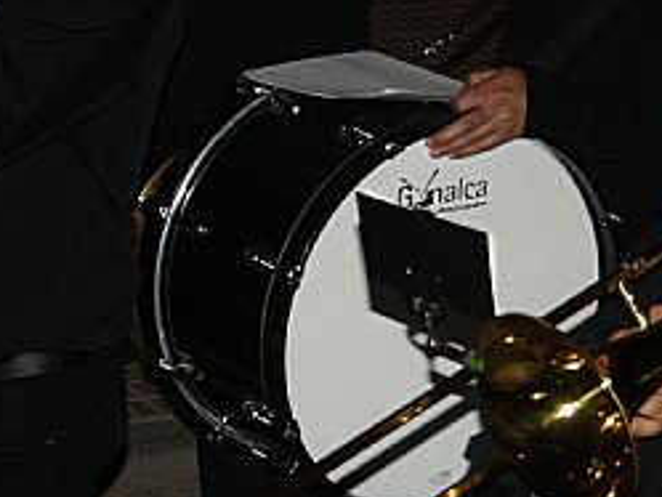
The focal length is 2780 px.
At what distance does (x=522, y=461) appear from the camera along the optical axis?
3571 millimetres

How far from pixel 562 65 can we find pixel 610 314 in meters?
1.54

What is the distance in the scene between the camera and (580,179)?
539 cm

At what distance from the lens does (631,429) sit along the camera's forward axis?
11.3 feet

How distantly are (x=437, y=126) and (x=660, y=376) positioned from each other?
1826mm

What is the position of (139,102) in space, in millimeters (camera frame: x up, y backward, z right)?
(246, -4693, -322)

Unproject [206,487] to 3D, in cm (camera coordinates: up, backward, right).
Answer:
(-51, -596, -27)

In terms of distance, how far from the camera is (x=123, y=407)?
16.4ft

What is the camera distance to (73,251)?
15.2 feet

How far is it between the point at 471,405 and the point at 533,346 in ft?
5.87

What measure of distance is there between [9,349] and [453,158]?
102cm

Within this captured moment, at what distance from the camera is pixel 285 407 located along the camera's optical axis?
17.1 ft

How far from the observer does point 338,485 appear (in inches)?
207

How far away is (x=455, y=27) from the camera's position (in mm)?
5969

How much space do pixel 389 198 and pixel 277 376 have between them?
1.29 feet

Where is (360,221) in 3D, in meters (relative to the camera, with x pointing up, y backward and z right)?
(0.05, -4.99, 0.05)

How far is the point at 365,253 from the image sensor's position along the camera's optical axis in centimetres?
494

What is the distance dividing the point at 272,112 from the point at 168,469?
2.09 metres
